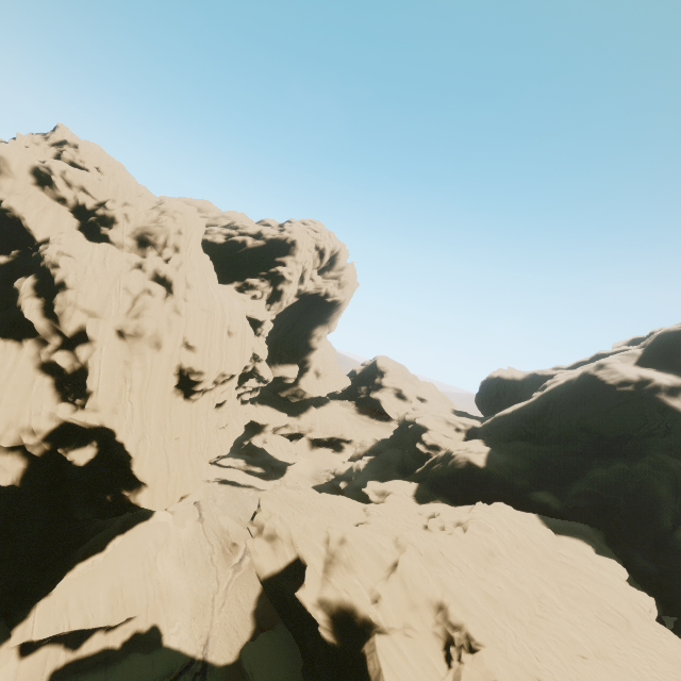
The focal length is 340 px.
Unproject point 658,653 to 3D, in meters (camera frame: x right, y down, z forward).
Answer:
(20.64, 20.36, 22.12)

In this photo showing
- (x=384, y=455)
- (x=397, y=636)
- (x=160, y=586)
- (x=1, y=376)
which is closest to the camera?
(x=397, y=636)

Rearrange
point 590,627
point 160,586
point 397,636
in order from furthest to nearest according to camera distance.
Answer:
point 160,586, point 590,627, point 397,636

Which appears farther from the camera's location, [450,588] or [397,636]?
[450,588]

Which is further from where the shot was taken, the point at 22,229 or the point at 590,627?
the point at 22,229

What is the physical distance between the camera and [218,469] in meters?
60.1

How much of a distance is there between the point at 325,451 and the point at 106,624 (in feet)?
170

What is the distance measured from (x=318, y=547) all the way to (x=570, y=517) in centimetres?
2846

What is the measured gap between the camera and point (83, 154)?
51.4 m

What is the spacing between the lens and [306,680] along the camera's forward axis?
22.5 m

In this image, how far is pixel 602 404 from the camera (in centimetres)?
4256

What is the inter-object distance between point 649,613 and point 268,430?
56944 mm

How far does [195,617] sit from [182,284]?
37599 millimetres

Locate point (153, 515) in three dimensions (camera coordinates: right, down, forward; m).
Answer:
(-25.21, 23.63, 45.97)

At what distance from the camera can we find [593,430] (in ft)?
138

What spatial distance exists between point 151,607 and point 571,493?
4765 cm

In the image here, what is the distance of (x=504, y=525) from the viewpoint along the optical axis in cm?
3064

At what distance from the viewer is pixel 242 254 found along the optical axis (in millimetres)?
54906

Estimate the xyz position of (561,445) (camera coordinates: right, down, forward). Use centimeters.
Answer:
(2928, 1390, 4516)

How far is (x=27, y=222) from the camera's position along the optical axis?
36.8m

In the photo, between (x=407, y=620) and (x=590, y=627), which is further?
(x=590, y=627)

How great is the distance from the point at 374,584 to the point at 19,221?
49359 mm

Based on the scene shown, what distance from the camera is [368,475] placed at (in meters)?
59.0
